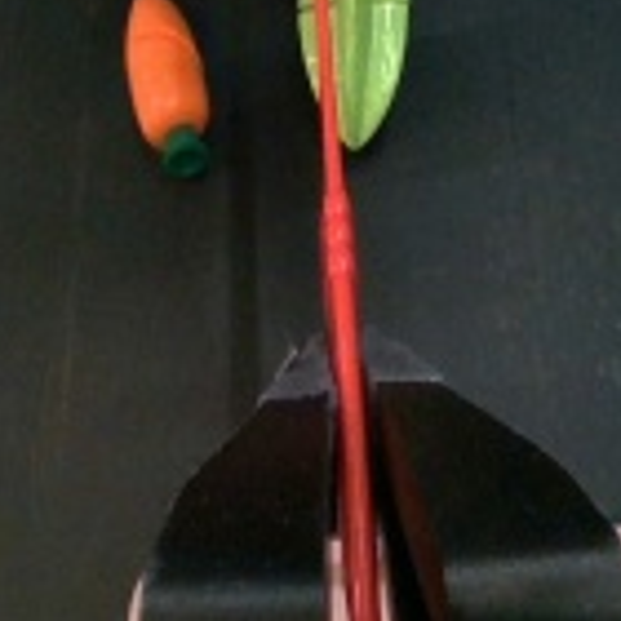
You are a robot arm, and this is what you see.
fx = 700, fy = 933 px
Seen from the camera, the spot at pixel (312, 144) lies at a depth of 13.0 inches.
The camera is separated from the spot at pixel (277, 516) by 3.2 inches.
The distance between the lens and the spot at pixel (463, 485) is 3.4 inches.
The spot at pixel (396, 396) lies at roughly 4.2 inches from the camera.
